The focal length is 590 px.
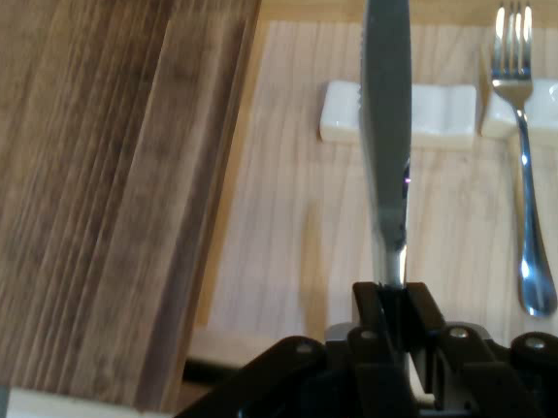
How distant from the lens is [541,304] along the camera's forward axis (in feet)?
1.184

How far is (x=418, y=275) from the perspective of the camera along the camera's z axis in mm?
385

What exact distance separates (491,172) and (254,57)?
0.678 feet

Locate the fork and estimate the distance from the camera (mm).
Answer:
(525, 127), 399 mm

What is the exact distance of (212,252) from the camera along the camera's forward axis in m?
0.417

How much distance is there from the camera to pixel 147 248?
0.303 meters

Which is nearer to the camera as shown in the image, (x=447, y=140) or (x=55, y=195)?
(x=55, y=195)

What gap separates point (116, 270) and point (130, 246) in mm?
14

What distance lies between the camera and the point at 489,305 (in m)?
0.370

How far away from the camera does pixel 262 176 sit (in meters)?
0.435

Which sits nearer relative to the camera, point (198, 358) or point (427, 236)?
point (198, 358)

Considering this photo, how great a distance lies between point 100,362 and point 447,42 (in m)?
0.341

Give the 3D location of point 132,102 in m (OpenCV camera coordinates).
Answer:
(-0.085, -0.062, 0.343)

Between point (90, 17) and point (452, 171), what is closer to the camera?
point (90, 17)

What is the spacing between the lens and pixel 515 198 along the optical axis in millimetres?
393

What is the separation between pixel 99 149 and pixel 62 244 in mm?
58

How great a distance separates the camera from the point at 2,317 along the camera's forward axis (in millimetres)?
305

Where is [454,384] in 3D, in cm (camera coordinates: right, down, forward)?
(3.5, 3.5, 11.8)
